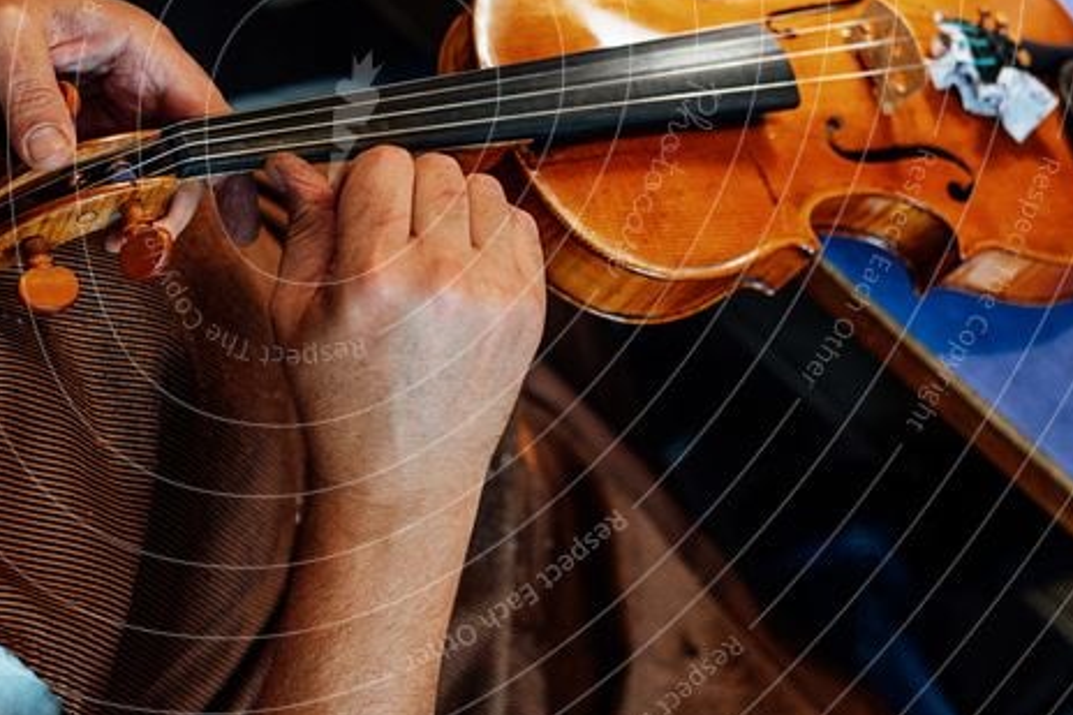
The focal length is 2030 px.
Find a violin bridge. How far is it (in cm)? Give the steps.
Pixel: (886, 52)
Edges: (866, 1), (907, 98)
Span in the image = sqrt((907 - 866)**2 + (98 - 1)**2) = 105 px
Actual span ~ 4.1 cm
Depth = focal length * actual span / span in the image = 2030 * 4.1 / 105 = 79.3 cm
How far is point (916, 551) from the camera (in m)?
0.88
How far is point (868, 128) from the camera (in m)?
0.78
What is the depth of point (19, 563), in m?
0.66
